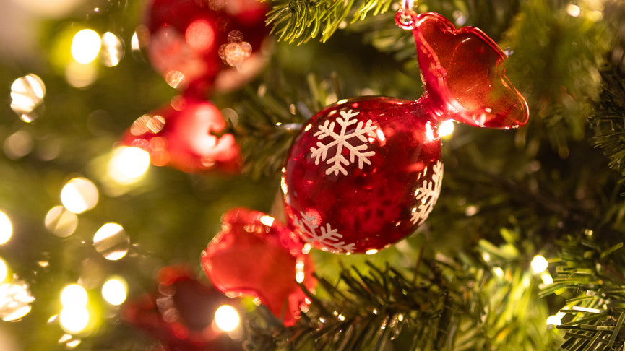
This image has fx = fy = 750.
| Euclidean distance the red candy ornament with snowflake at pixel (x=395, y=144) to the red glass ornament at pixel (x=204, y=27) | 5.5 inches. |
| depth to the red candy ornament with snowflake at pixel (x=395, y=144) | 9.0 inches. |
